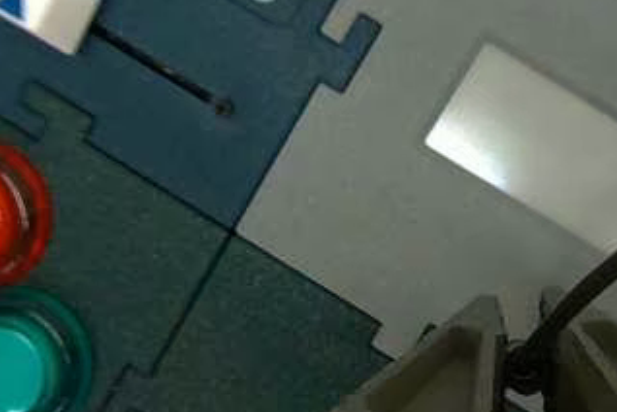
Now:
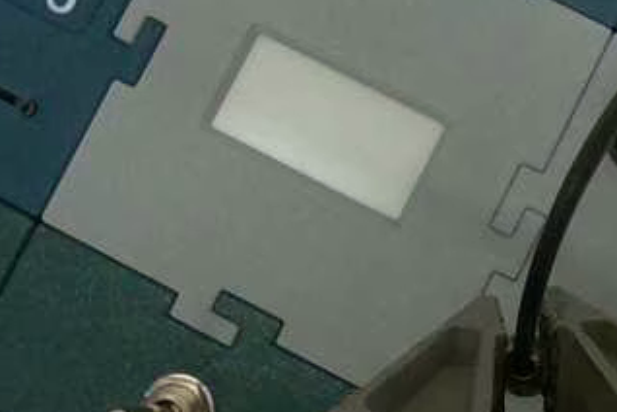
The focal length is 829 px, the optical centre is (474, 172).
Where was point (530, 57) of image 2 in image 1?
out of view
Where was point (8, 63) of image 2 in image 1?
[202, 54]
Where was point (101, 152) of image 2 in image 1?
[303, 164]
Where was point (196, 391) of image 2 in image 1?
out of view
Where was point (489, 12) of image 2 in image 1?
out of view
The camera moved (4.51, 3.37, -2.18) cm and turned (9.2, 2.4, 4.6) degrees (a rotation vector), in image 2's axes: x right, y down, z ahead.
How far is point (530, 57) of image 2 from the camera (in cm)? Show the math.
Match in image 1: out of view, so can't triangulate
Depth ≈ 19.3 cm
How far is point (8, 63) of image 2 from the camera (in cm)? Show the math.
Match in image 1: (202, 54)
Lens distortion: small
Corrected for the turn = (202, 54) rotated by (-9.2, -2.4, -4.6) degrees = (162, 211)
Shift in x = 162 − 8 = 154 px
Pixels from centre = 162 − 474 = -312 px
Depth = (focal length × move right − pixels from centre × move ahead) / shift = (829 × 4.51 − (-312) × (-2.18)) / 154 = (3738.79 − 680.16) / 154 = 3058.63 / 154 = 19.9 cm
